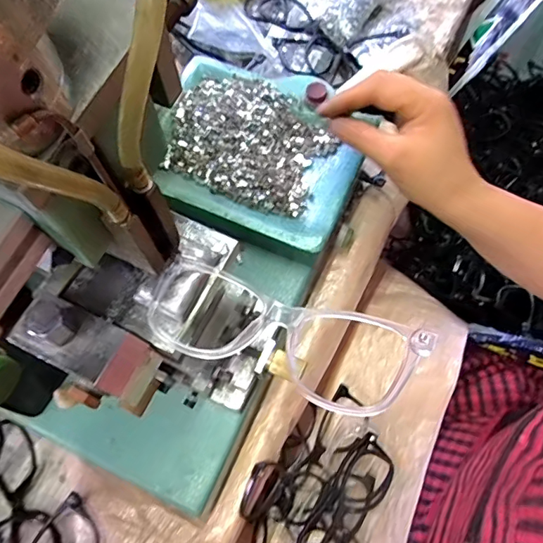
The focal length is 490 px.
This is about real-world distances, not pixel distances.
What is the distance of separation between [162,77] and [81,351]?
135 millimetres

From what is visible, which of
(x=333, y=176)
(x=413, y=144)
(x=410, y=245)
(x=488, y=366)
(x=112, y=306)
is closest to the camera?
(x=112, y=306)

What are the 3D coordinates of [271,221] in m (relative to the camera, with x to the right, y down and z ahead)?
(0.000, -0.041, 0.399)

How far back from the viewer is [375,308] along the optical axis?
21.33 inches

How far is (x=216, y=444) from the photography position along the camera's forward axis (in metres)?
0.36

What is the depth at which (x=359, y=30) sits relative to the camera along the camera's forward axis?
56.4 centimetres

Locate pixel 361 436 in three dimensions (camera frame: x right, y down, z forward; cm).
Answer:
(8.7, 15.8, 47.0)

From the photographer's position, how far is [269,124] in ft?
1.44

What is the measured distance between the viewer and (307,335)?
0.43 meters

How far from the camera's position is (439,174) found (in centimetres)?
34.5

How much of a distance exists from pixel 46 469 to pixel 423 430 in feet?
1.09

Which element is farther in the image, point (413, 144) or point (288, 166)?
point (288, 166)

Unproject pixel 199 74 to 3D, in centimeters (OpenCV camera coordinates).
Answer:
(-6.9, -18.9, 46.9)

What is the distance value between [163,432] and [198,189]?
19.9 cm

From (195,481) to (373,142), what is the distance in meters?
0.28

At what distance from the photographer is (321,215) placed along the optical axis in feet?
1.32

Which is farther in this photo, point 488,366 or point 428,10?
point 428,10

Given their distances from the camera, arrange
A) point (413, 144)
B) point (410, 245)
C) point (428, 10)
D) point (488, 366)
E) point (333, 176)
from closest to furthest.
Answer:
1. point (413, 144)
2. point (333, 176)
3. point (488, 366)
4. point (428, 10)
5. point (410, 245)

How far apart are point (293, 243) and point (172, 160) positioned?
0.14m

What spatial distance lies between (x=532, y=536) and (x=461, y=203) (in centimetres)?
21.5

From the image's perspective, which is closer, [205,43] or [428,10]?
[205,43]

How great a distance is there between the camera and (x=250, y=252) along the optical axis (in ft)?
1.37

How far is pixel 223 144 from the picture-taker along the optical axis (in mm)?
432
